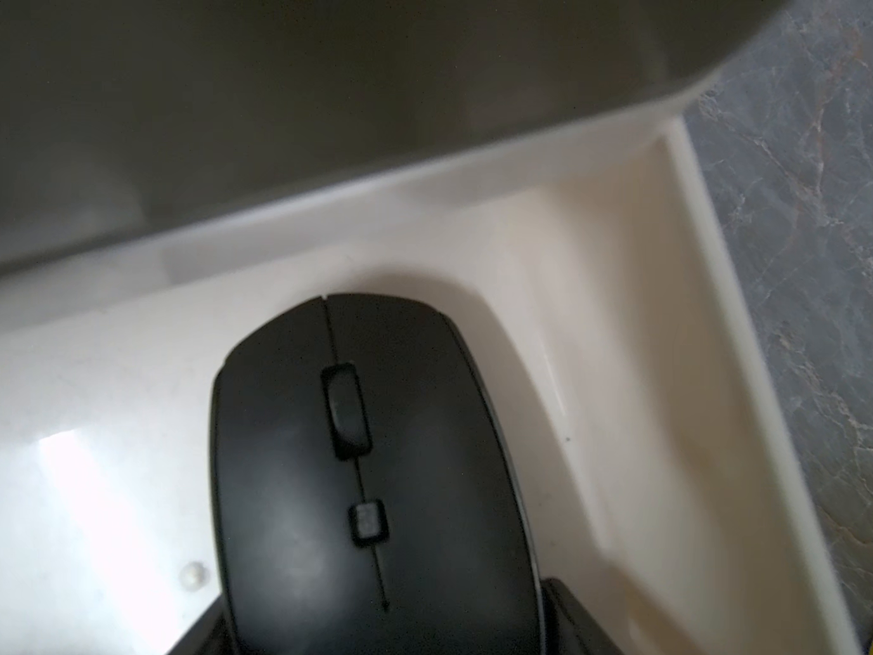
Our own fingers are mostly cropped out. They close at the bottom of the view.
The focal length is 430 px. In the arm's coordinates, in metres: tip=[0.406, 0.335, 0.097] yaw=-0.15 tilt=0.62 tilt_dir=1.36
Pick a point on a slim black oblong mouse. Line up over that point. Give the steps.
Slim black oblong mouse: pixel (372, 527)
Where the gripper would land: (386, 613)
Error right in the picture ≈ -0.004 m
Error up in the picture ≈ 0.021 m
Picture right, in the arm's axes = (cos(yaw), sin(yaw)) = (cos(-0.15), sin(-0.15)) = (0.989, -0.149)
Picture up, in the arm's axes = (-sin(yaw), cos(yaw)) = (0.149, 0.989)
Move = error right × picture right + error up × picture up = -0.004 × (0.989, -0.149) + 0.021 × (0.149, 0.989) = (-0.001, 0.021) m
Goal = tip + move = (0.406, 0.335) + (-0.001, 0.021) = (0.405, 0.356) m
Distance to move = √((-0.001)² + 0.021²) = 0.021 m
Lined up before moving (within 0.02 m)? 0.021 ≥ 0.02, so no
